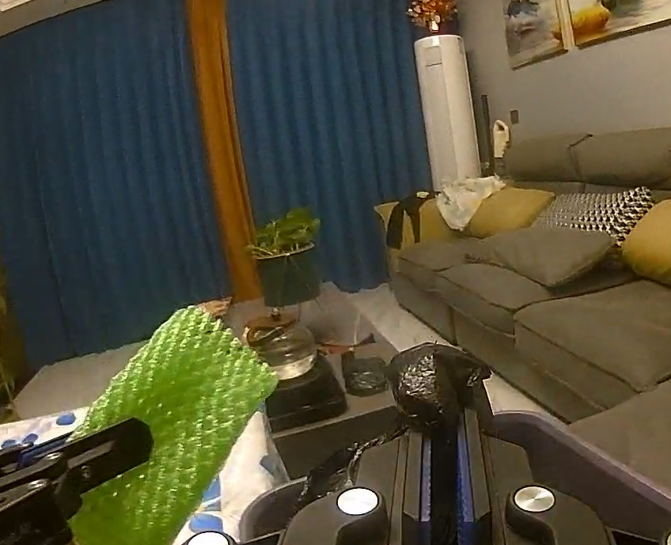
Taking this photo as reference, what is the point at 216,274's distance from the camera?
3287 millimetres

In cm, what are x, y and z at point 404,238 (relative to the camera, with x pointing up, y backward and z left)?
(18.7, -267.3, -37.8)

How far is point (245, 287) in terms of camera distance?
3317 mm

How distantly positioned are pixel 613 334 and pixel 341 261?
246.7 cm

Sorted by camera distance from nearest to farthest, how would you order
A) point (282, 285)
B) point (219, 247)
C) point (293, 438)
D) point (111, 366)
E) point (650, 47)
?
point (293, 438) < point (282, 285) < point (650, 47) < point (111, 366) < point (219, 247)

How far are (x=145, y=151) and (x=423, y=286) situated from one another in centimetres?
207.4

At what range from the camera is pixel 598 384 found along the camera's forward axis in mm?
1008

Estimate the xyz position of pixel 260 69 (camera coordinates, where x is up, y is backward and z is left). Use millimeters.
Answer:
(1359, -3107, 553)

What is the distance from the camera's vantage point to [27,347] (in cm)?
304.8

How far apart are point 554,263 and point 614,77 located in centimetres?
111.2

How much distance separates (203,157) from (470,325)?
216.0 centimetres

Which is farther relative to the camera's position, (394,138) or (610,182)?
(394,138)

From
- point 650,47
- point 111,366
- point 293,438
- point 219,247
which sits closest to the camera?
point 293,438

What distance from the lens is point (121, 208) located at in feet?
10.103

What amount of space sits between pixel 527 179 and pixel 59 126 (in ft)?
9.988

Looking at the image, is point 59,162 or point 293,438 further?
point 59,162

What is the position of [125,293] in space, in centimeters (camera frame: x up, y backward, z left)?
(-13.3, -317.2, 146.5)

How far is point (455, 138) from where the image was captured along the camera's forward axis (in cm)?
304.5

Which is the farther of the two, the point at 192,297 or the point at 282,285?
the point at 192,297

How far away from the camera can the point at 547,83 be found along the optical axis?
95.79 inches

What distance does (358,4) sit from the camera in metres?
3.123

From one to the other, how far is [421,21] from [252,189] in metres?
1.623

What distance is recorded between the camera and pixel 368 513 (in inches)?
2.98
